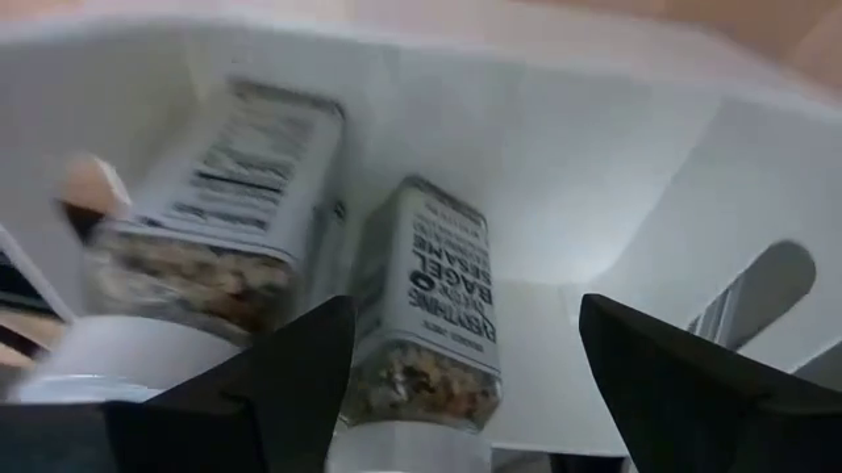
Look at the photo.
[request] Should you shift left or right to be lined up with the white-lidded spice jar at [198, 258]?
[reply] Left
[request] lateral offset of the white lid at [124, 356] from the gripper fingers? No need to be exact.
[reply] Left 62 mm
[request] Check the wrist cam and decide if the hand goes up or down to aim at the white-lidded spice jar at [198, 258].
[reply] Up
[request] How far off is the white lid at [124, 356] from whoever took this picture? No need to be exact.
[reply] 73 mm
